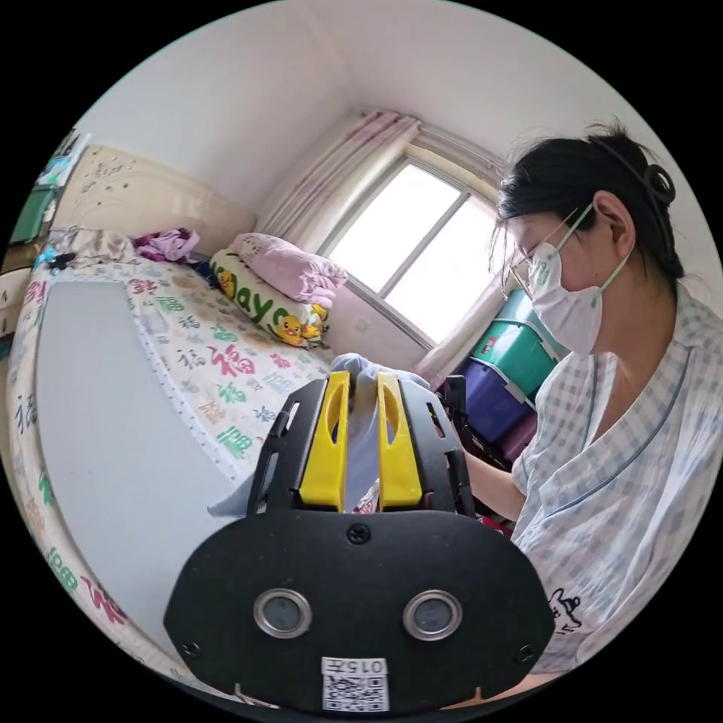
**Along the viewing direction, how far away is the point at (486,377)?**
1.02m.

**What's the extra depth of the point at (369,242) beyond the point at (260,257)?**
0.68m.

**From the camera, how far is the point at (416,309)?**
1.75m.

